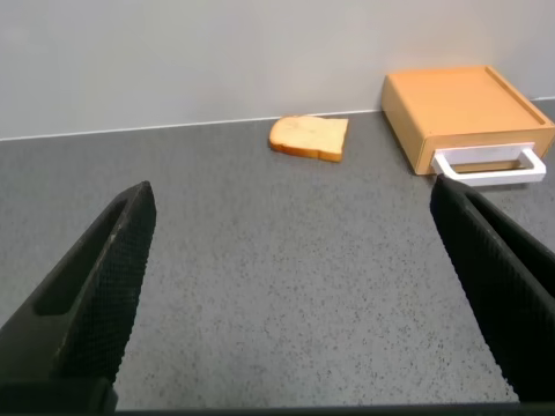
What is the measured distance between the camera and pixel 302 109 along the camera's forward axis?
73.6cm

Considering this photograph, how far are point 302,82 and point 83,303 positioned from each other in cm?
68.0

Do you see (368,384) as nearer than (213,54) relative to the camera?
Yes

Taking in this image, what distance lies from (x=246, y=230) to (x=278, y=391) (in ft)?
0.731

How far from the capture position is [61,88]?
0.672 m

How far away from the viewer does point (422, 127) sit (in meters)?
0.565

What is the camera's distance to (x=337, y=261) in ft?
1.609

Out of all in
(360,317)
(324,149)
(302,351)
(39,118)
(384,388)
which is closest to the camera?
(384,388)

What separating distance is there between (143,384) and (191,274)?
141 millimetres

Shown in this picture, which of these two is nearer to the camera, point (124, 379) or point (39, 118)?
point (124, 379)

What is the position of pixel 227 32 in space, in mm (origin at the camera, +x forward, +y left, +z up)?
(628, 86, 298)

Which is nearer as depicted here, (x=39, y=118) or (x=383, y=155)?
(x=383, y=155)

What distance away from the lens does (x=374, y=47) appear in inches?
26.12

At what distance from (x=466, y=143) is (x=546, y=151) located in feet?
0.440

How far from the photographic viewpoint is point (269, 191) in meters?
0.591

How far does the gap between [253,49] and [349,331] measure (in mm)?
490

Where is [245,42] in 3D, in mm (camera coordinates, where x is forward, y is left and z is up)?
(641, 55, 287)

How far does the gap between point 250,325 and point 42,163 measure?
20.25 inches

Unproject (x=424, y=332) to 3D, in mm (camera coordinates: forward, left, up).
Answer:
(419, -163, -138)

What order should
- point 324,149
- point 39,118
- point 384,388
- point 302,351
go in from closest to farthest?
1. point 384,388
2. point 302,351
3. point 324,149
4. point 39,118

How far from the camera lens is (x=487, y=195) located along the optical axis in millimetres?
566

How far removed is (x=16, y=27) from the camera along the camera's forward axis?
59.7 cm

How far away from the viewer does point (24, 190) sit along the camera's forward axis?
2.016ft
